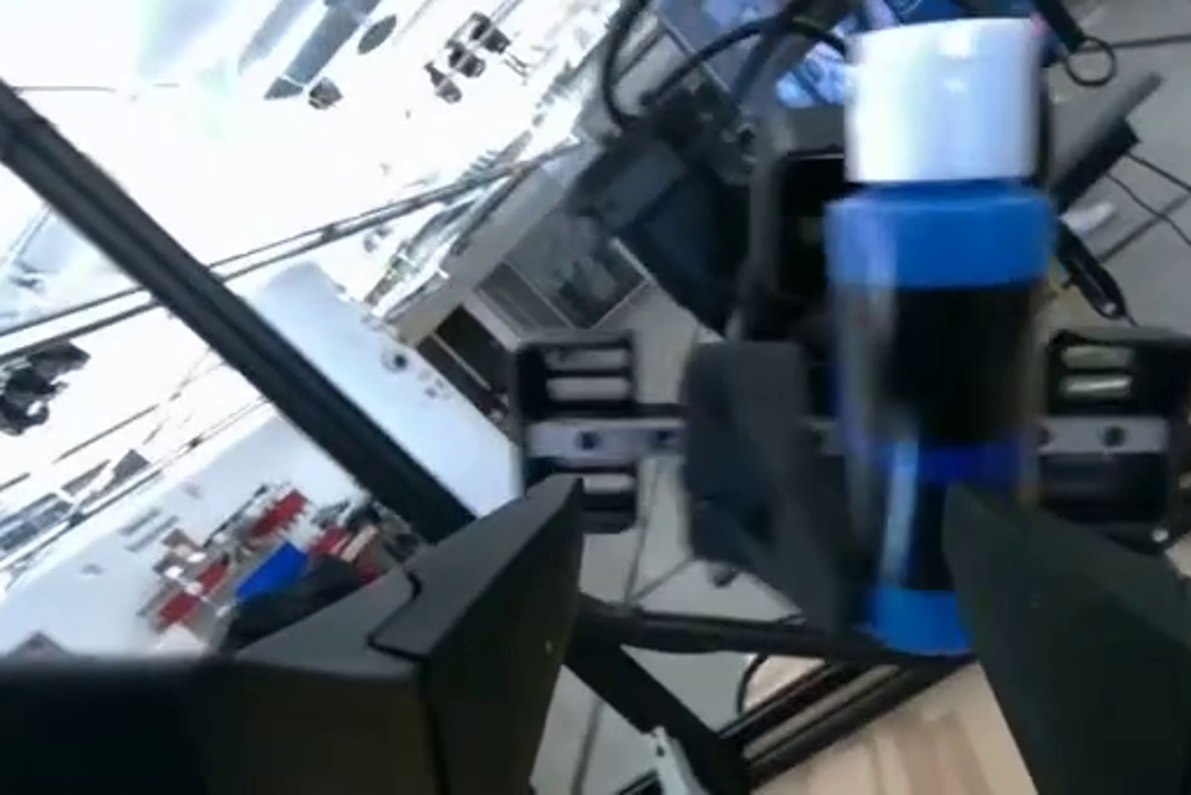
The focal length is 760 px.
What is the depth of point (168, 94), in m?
3.37
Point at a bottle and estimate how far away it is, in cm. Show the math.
Position in the image: (940, 234)
Edges: (940, 24), (940, 653)
Size in the image = 653 - 24 = 629 px
Physical size ≈ 9.6 cm
Distance from the camera = focal length * physical size / size in the image = 760 * 9.6 / 629 = 11.6 cm
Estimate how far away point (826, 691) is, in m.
0.68
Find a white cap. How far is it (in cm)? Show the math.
Position in the image: (945, 75)
Edges: (849, 100), (1038, 100)
Size in the image = 1038 - 849 = 189 px
Physical size ≈ 2.7 cm
Distance from the camera = focal length * physical size / size in the image = 760 * 2.7 / 189 = 10.9 cm
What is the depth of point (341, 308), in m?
4.12
